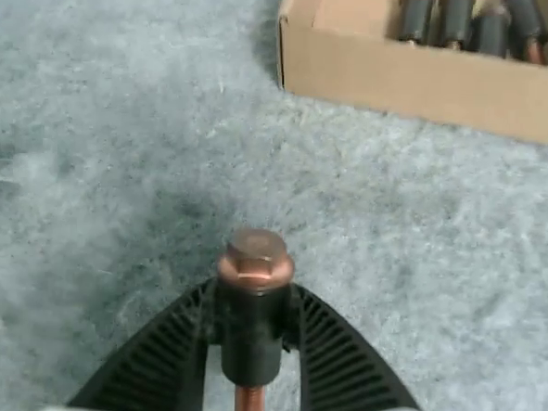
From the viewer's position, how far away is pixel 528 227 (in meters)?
0.196

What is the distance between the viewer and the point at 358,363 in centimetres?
9.1

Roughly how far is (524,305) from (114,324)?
178mm

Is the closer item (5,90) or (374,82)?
(374,82)

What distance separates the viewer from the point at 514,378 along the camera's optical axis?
167 millimetres

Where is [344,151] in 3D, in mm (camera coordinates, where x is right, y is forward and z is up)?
(37, 221, 28)

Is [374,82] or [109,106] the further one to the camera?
[109,106]

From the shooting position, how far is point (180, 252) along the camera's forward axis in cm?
19.8

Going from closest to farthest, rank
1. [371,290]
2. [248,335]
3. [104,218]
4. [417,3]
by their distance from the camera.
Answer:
[248,335], [371,290], [104,218], [417,3]

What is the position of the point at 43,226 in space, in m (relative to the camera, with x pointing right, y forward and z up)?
(-0.116, 0.211, -0.011)

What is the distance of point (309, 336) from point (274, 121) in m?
0.153

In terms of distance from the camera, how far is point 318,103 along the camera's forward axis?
0.774 ft

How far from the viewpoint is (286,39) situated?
0.201 meters

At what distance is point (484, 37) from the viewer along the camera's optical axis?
0.227 meters

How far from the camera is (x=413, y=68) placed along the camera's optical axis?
198 millimetres

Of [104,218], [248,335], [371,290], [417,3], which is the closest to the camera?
[248,335]

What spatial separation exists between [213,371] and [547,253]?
158mm

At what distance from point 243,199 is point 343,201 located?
50 millimetres

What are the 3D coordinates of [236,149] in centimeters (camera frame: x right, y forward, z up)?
(-2.0, 22.4, 3.0)

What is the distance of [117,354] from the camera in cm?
9.0

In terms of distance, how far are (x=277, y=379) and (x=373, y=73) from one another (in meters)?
0.149

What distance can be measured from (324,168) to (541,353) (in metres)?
0.124

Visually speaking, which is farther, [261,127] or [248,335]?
[261,127]
